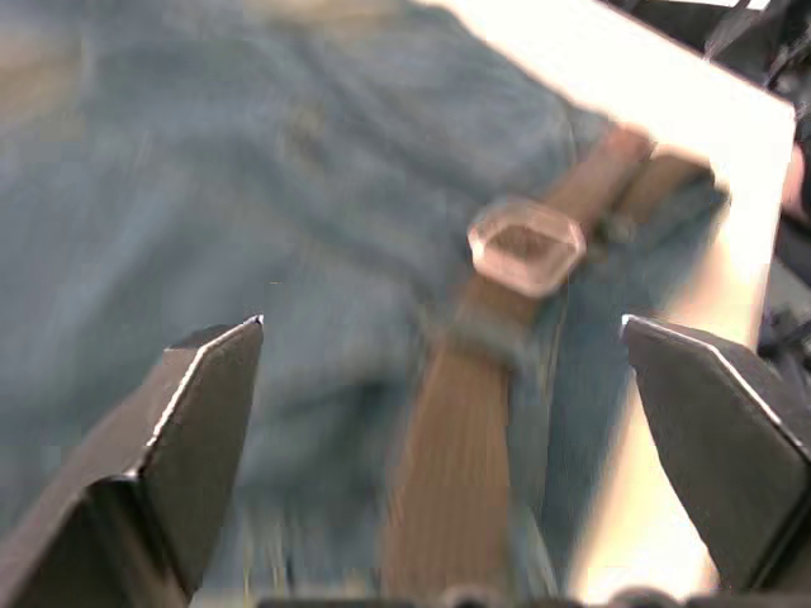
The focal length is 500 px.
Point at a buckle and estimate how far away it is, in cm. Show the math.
Position in the image: (526, 245)
Opposite edges: (473, 221), (572, 268)
Apparent size = √((572 − 473)² + (268 − 221)²) = 110 px
True size ≈ 5.1 cm
Distance from the camera = focal length × true size ÷ apparent size = 500 × 5.1 ÷ 110 = 23.2 cm
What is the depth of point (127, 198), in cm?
21.2
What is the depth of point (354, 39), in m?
0.371
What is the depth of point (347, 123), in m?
0.293
